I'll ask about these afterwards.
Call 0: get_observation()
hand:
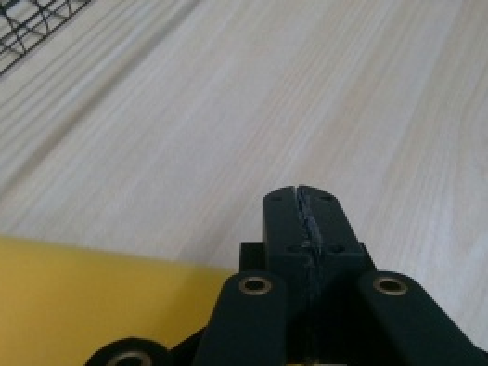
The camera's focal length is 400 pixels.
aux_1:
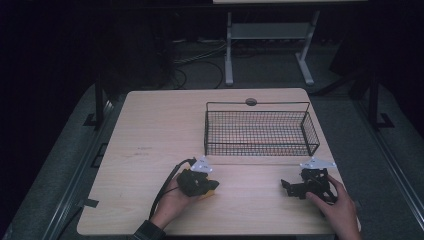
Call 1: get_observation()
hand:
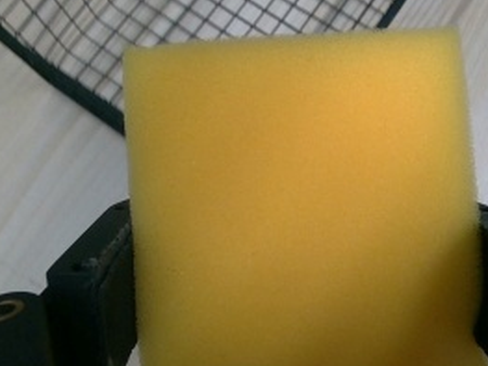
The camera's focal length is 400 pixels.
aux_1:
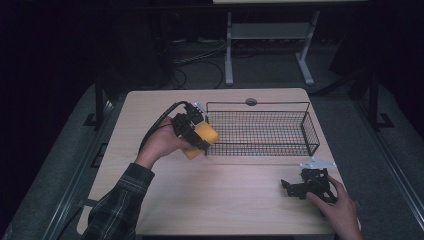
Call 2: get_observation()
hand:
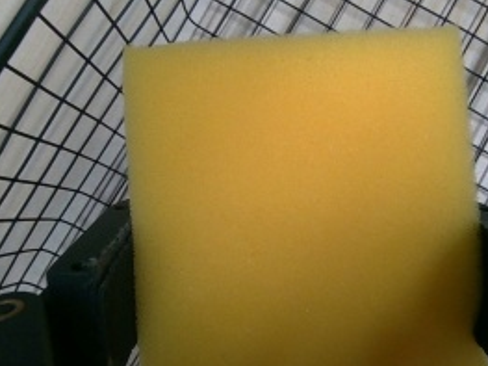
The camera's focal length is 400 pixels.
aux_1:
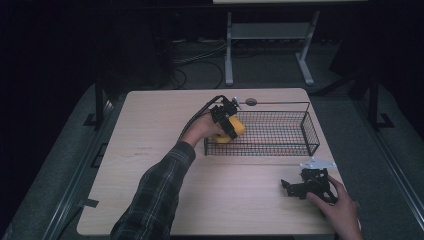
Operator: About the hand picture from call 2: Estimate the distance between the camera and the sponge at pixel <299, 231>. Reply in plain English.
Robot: The camera is separated from the sponge at pixel <299, 231> by 7.8cm.
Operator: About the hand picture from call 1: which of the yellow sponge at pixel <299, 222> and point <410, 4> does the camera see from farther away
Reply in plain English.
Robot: Looking at the yellow sponge at pixel <299, 222> and point <410, 4>, the one further back is point <410, 4>.
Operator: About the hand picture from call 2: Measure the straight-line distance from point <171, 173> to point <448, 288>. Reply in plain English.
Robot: The Euclidean distance from point <171, 173> to point <448, 288> measures 6.0cm.
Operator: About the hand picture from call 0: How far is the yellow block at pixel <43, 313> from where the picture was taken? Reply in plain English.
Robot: The scene depth at the yellow block at pixel <43, 313> is 12.7cm.
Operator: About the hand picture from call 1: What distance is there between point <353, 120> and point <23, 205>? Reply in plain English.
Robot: The Euclidean distance from point <353, 120> to point <23, 205> measures 21.4cm.
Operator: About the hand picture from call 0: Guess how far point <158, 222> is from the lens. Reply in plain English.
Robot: Point <158, 222> lies at roughly 14.3cm from the camera.
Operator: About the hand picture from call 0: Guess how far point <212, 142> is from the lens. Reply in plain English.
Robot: The camera sees point <212, 142> at a depth of 15.9cm.
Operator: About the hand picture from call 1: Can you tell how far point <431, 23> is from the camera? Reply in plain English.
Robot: From the lens, point <431, 23> is about 24.7cm away.
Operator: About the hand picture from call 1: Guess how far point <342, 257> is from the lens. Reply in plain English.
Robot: Point <342, 257> sits 7.8cm from the camera.
